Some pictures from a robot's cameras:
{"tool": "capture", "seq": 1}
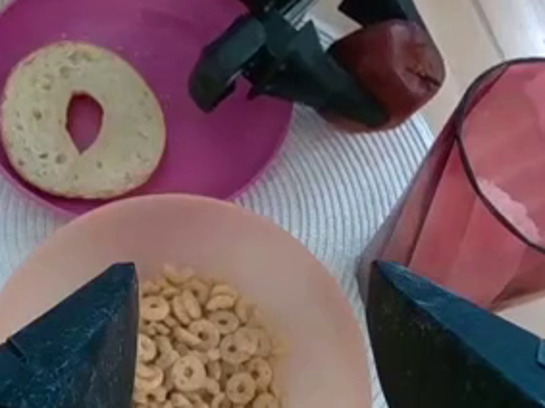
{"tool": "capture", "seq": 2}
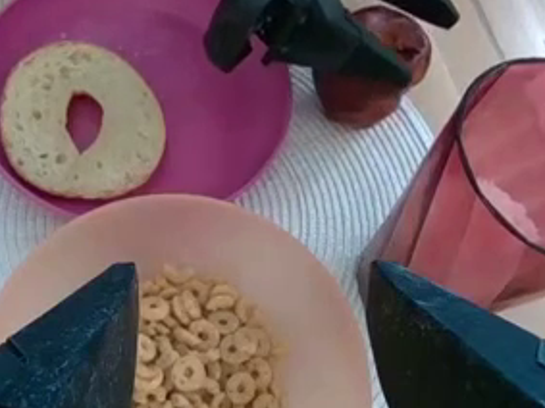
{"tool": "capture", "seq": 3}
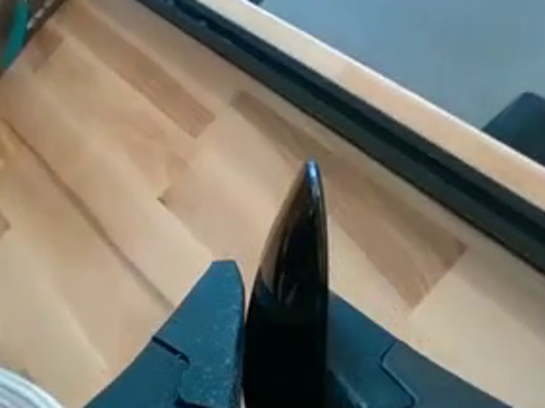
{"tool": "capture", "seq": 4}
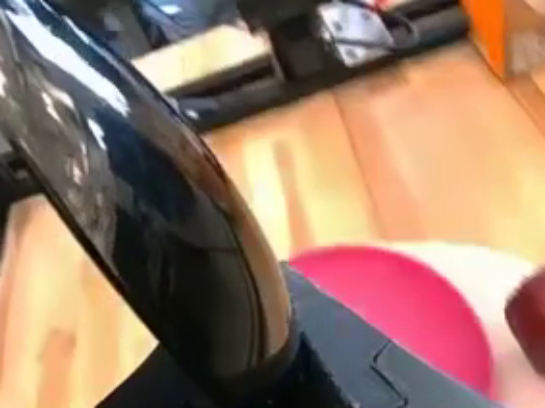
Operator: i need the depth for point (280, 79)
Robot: approximately 65.2 centimetres
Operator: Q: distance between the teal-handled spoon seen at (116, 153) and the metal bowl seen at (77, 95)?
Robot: approximately 0.9 centimetres
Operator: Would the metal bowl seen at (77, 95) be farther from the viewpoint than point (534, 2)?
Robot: no
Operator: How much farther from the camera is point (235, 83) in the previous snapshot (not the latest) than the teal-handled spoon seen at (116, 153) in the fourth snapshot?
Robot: 33.4 centimetres
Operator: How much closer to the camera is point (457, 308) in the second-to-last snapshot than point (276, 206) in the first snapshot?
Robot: 8.7 centimetres
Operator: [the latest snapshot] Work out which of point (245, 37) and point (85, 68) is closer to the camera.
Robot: point (85, 68)
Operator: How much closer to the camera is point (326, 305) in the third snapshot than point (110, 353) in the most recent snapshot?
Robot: 42.8 centimetres
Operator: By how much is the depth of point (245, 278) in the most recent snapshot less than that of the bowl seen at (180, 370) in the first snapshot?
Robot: 22.0 centimetres
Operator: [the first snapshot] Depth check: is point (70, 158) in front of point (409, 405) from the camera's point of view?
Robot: no
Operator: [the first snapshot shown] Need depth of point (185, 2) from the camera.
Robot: approximately 42.1 centimetres
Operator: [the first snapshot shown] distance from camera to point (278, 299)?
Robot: approximately 32.8 centimetres
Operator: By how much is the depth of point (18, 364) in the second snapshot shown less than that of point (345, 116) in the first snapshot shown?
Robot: 30.8 centimetres
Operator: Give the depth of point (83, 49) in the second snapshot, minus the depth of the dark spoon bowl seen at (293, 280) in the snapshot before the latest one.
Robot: 29.2 centimetres
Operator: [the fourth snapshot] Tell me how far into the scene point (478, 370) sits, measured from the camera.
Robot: approximately 40.1 centimetres
